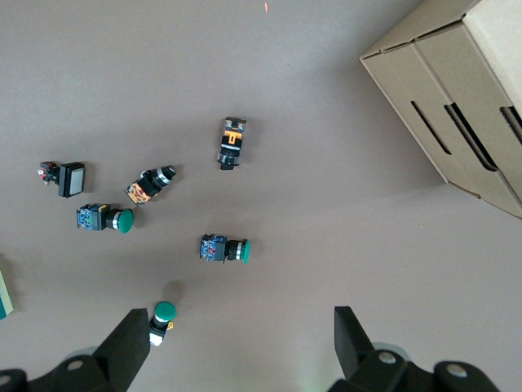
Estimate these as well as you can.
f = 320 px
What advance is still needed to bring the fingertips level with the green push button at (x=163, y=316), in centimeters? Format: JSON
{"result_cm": 36.6}
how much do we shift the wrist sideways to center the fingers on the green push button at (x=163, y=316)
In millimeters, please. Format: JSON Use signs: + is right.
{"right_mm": -158}
